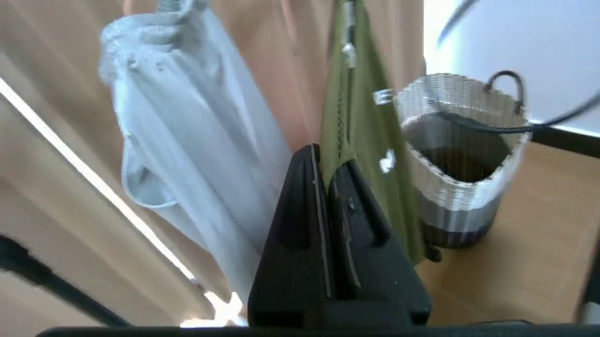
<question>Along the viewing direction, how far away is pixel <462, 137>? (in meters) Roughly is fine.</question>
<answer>Approx. 1.14 meters.</answer>
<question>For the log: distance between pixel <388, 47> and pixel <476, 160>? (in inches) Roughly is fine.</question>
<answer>Approx. 22 inches.</answer>
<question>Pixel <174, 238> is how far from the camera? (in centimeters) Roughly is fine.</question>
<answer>Approx. 85 centimeters.</answer>
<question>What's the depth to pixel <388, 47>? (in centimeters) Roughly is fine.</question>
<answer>Approx. 111 centimeters.</answer>
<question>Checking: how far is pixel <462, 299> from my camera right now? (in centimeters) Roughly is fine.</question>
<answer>Approx. 94 centimeters.</answer>
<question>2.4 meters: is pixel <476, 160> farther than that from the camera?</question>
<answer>No.</answer>
